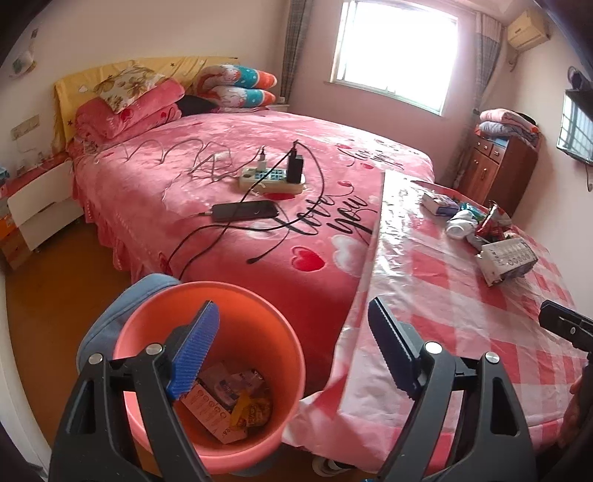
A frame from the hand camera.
The photo places the yellow snack wrapper @ x=250, y=408 at a depth of 29.3 centimeters.
The milk carton @ x=213, y=406 sits 29.0 centimeters from the camera.
distance from the milk carton @ x=213, y=406 to the yellow snack wrapper @ x=250, y=408 is roughly 6.4 centimeters
The distance from the camera to pixel x=230, y=98 is 154.1 centimeters.
The distance from the camera to the round orange plastic bucket @ x=289, y=334 is 23.6 centimeters.
The depth of pixel x=431, y=306 is 19.8 centimeters.
Pixel x=418, y=121 lies at roughly 205.4 centimeters from the camera.
Measured in 3D, the distance from pixel x=208, y=398 to the round orange plastic bucket @ x=289, y=334 is 22.2 centimeters.
